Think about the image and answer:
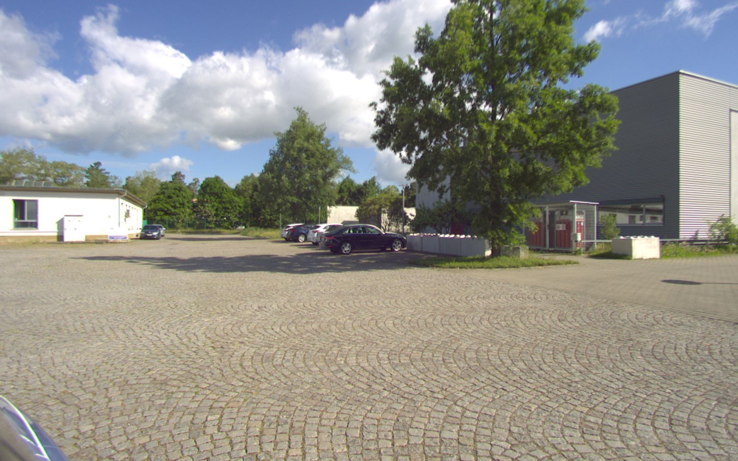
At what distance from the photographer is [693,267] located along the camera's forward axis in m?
12.9

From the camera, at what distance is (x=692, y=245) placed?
66.1 ft

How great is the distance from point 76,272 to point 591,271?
15.7 meters

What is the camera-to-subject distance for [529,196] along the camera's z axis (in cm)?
1432

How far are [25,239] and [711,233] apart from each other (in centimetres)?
4426

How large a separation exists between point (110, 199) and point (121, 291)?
2992cm

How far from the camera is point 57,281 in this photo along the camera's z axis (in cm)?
1030

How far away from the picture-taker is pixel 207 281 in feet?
34.2

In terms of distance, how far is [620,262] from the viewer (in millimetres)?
14339

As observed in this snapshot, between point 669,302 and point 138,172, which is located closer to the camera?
point 669,302

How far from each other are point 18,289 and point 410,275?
9.06m

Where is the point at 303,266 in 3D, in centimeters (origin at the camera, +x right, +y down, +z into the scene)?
(-234, 124, 1476)

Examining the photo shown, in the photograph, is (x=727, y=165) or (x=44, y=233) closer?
(x=727, y=165)

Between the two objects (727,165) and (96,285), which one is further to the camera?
(727,165)

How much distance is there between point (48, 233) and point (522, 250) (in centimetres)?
3457

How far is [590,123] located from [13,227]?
38500 millimetres

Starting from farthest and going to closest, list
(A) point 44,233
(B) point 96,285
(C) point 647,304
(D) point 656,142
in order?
(A) point 44,233, (D) point 656,142, (B) point 96,285, (C) point 647,304

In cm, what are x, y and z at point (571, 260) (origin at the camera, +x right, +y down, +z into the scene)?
(688, 100, 1434)

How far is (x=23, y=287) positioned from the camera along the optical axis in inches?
362

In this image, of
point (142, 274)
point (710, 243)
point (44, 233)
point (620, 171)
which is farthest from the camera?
point (44, 233)

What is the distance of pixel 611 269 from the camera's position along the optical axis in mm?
12387

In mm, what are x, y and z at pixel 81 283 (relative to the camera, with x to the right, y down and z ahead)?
(-6980, 1248, 9991)

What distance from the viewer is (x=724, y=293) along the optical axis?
8.11 meters
